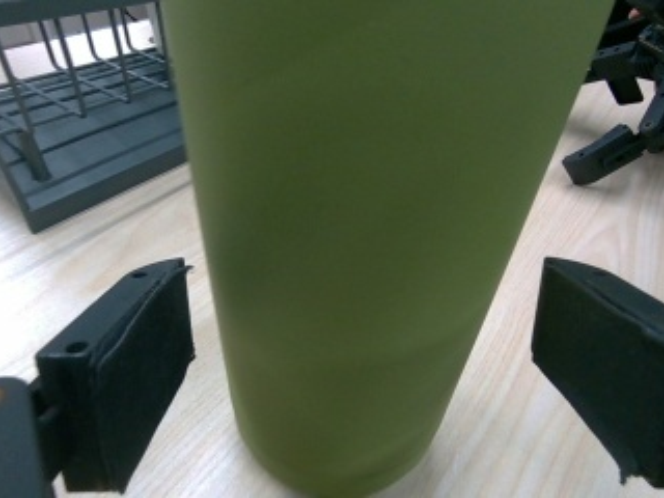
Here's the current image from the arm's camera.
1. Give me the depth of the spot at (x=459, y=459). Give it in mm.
The camera is 153 millimetres from the spot at (x=459, y=459).
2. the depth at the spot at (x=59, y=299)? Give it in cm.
The spot at (x=59, y=299) sits about 19.6 centimetres away.
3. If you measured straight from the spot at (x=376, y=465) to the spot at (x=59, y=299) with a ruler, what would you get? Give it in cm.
That's roughly 15.5 centimetres.
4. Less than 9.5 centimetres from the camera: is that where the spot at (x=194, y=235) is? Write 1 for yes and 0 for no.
0
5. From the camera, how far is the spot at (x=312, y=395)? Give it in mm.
Estimated at 104 millimetres.
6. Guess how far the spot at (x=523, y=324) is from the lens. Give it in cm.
20.0 centimetres or so.
